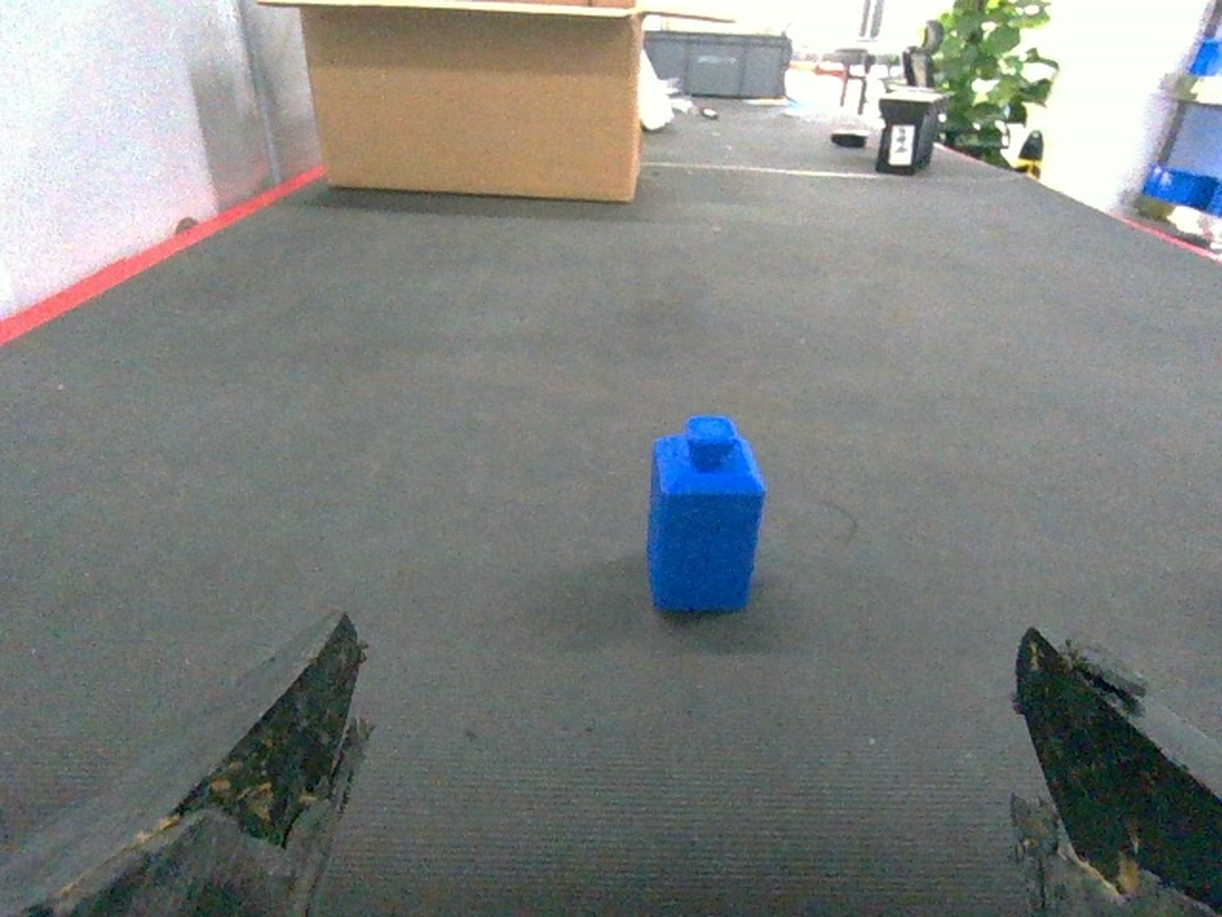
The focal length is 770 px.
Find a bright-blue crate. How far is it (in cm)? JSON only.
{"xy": [707, 501], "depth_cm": 33.3}
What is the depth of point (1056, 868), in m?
0.087
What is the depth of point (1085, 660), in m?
0.090
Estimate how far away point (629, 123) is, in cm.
107.6
